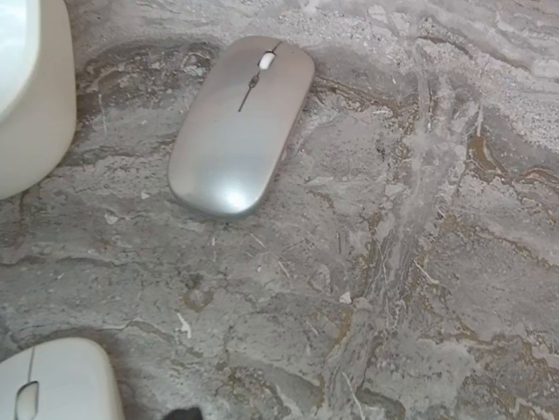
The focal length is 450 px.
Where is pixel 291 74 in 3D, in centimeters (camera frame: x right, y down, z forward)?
(0.8, -7.5, 27.0)

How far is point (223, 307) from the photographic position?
25.0 centimetres

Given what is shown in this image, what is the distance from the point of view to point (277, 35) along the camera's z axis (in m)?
0.307

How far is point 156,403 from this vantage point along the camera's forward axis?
23.9cm

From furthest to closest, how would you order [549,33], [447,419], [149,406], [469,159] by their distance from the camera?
1. [549,33]
2. [469,159]
3. [149,406]
4. [447,419]

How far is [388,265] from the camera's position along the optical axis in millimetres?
247

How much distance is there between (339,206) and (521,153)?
122mm

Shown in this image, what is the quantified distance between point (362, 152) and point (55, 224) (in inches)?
6.66

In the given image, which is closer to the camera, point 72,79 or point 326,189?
point 326,189

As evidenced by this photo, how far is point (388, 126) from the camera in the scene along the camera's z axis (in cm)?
27.6

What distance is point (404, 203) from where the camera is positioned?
25.8cm

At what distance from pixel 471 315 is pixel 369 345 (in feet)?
0.189

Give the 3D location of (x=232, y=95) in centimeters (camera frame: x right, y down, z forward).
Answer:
(-2.4, -6.0, 26.3)

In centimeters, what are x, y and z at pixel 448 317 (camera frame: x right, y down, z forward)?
(9.1, 5.4, 23.3)

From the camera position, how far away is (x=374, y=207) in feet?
0.849

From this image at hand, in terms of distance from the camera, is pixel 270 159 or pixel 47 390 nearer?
pixel 47 390

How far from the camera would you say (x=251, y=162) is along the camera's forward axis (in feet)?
0.829

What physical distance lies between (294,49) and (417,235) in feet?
0.434

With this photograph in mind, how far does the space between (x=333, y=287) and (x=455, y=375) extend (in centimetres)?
7.7

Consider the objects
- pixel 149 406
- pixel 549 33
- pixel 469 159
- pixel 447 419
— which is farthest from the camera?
pixel 549 33

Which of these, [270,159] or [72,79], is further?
[72,79]

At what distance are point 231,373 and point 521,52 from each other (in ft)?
0.873

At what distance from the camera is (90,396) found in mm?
222
